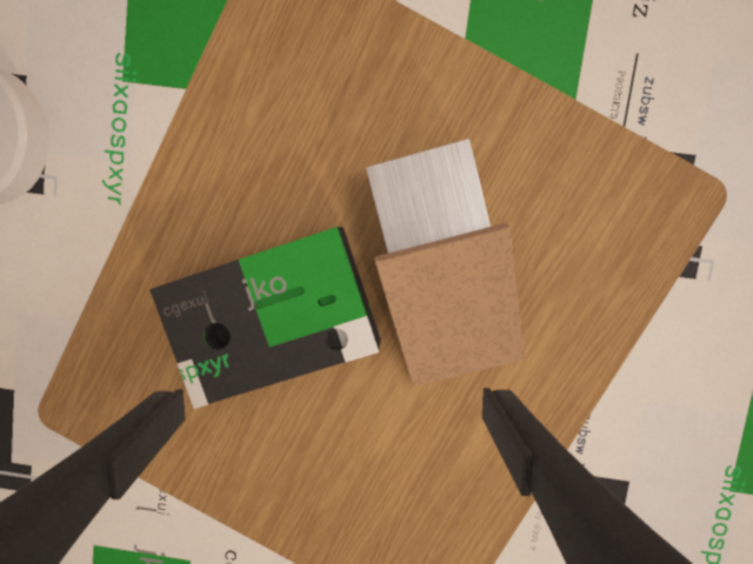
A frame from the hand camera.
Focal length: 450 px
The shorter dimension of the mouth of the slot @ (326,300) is 0.5cm.
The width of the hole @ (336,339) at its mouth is 1.3cm.
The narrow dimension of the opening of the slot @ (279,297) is 0.5cm.
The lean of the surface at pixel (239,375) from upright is 90°.
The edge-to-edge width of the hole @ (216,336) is 1.6cm.
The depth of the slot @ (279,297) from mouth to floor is 0.3cm.
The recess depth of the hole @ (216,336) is 1.9cm.
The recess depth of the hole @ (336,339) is 0.6cm.
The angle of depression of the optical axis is 83°.
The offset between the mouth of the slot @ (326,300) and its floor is 0.5cm.
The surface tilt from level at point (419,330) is 26°.
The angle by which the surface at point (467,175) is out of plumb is 90°.
